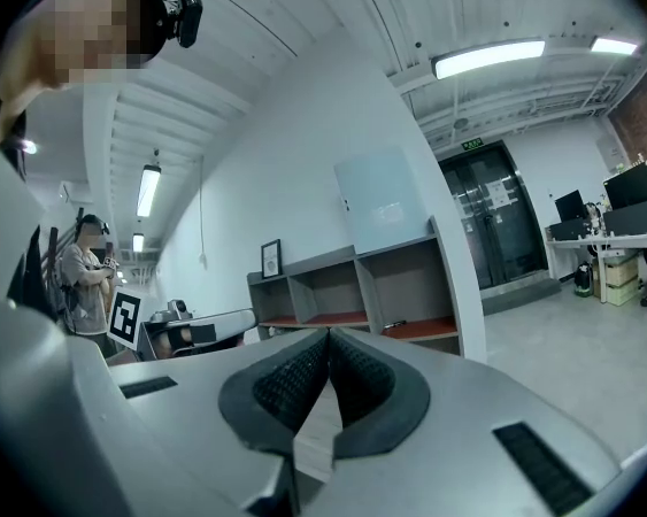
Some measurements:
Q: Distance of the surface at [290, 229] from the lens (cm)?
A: 88.2 cm
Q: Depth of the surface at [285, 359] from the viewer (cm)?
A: 7.7 cm
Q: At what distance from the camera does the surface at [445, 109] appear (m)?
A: 1.378 m
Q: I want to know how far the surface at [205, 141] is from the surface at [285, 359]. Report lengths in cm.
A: 236.5 cm
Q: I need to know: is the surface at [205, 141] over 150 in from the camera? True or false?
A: False
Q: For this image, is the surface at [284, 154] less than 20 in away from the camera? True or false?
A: False
